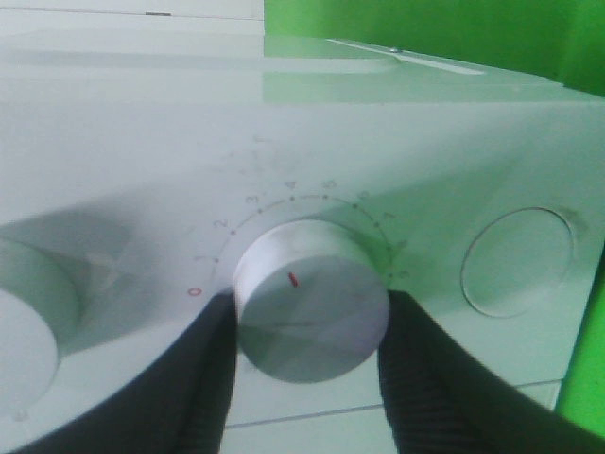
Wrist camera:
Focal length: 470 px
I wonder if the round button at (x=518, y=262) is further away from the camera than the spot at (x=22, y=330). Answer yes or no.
Yes

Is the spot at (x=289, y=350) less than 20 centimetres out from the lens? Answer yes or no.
Yes

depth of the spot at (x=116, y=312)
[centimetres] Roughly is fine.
12 centimetres

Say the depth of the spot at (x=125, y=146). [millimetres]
102 millimetres

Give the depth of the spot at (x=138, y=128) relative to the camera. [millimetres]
101 millimetres

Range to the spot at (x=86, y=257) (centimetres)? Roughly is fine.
11 centimetres

